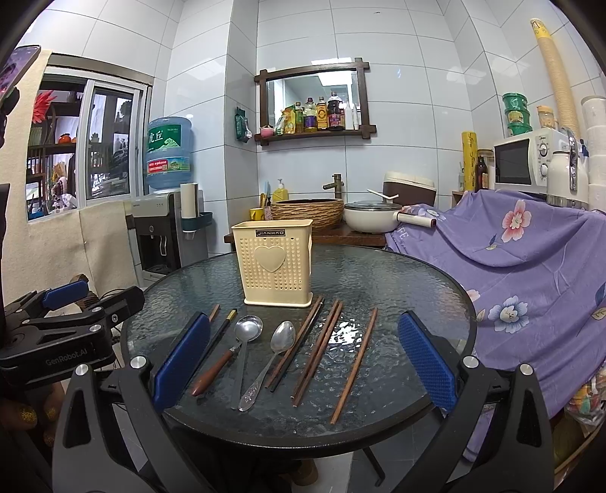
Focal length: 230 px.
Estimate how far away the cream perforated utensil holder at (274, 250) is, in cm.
43.1
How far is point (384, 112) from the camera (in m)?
1.233
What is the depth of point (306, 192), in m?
1.483
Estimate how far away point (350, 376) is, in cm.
24.6
